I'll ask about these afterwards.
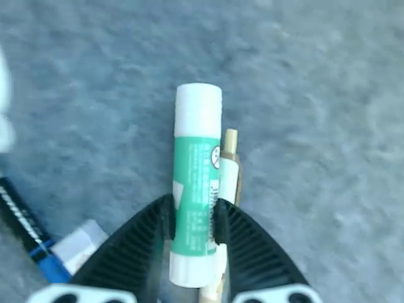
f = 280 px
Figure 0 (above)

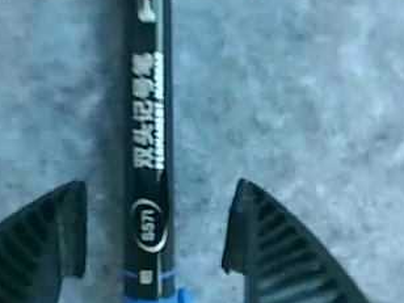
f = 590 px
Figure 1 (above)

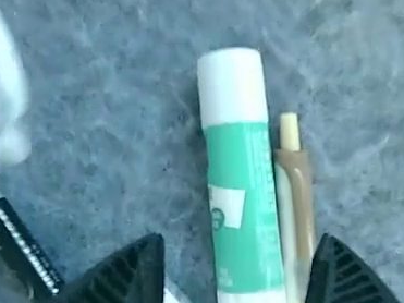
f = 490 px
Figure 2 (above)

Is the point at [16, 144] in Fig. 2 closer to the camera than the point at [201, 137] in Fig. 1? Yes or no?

No

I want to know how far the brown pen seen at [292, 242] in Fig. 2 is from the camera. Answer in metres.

0.154 m

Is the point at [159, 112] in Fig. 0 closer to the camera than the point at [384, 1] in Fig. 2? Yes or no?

Yes

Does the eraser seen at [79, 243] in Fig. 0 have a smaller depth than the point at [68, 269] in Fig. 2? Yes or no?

Yes

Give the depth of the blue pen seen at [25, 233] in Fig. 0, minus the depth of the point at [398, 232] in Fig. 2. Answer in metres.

-0.031 m

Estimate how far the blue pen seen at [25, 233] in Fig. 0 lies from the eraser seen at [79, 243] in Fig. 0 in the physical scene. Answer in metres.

0.025 m

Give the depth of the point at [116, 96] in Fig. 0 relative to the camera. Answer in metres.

0.134 m

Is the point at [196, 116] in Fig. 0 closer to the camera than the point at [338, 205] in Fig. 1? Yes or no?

Yes

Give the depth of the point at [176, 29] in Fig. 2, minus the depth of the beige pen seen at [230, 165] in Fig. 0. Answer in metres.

0.031 m

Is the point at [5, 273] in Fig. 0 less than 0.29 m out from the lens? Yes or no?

Yes

